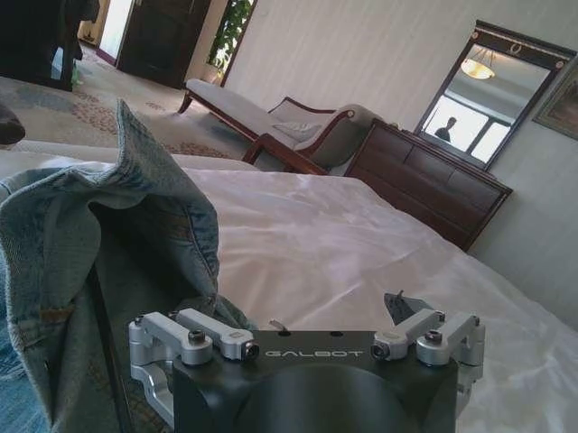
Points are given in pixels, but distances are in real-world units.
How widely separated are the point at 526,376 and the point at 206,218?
2.272ft

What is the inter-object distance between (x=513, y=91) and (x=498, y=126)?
0.283 m

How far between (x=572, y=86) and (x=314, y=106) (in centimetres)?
216.0

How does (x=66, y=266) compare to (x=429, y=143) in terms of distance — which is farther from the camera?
(x=429, y=143)

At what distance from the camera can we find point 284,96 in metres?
3.937

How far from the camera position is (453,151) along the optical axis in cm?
304.3

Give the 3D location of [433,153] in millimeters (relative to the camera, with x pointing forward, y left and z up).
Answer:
(2708, -1143, 498)

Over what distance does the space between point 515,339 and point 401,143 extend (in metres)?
2.245

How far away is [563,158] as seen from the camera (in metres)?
2.675

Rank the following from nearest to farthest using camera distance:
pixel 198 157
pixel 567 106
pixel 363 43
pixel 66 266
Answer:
pixel 66 266 < pixel 198 157 < pixel 567 106 < pixel 363 43

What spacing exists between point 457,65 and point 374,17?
95.0 cm

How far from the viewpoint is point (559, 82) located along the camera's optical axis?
263.5 cm

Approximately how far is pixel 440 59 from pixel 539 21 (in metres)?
0.714

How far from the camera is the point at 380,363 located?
0.345ft

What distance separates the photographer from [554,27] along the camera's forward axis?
2.641 meters

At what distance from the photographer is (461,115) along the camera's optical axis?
9.806 feet

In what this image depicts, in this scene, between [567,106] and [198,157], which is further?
[567,106]

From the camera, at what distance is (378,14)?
331.9cm

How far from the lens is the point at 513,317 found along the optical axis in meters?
0.933

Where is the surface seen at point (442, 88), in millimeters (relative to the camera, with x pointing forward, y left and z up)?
(3030, -1360, 1121)

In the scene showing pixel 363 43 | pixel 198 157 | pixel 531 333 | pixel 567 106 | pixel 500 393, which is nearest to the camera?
pixel 500 393

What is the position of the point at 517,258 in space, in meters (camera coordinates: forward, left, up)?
(2.886, -1.918, -0.332)

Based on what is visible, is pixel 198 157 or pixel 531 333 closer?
pixel 531 333
